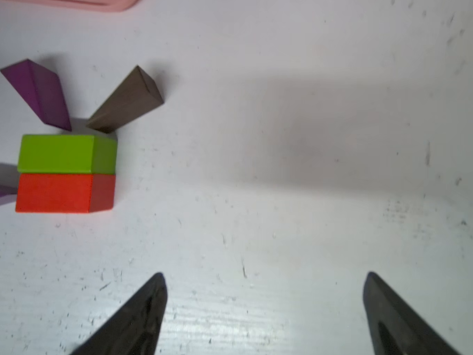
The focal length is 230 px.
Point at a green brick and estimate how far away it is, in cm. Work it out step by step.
Position in the image: (52, 154)
Endpoints: (67, 135), (67, 173)
Span in the image = 173 - 135 = 38 px
Real span ≈ 2.9 cm
Distance from the camera = focal length · real span / span in the image = 230 · 2.9 / 38 = 17.6 cm
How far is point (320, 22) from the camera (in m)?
0.23
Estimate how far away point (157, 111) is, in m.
0.22
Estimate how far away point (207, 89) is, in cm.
22.7
